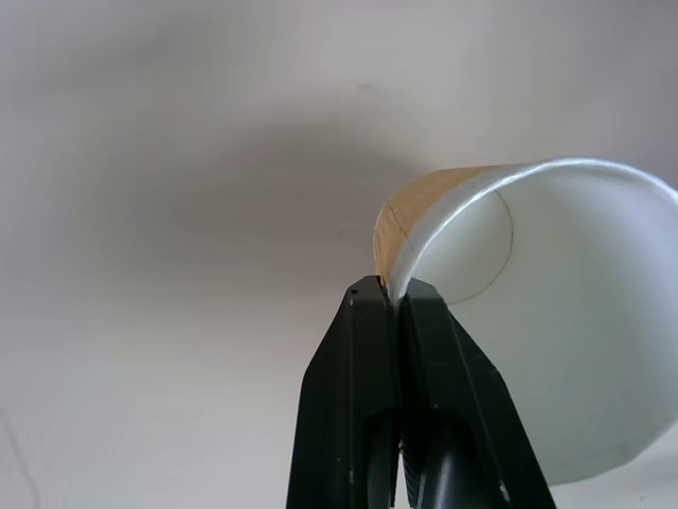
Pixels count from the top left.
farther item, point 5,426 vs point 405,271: Point 5,426
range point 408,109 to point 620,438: 14.7 cm
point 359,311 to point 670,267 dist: 7.1 cm
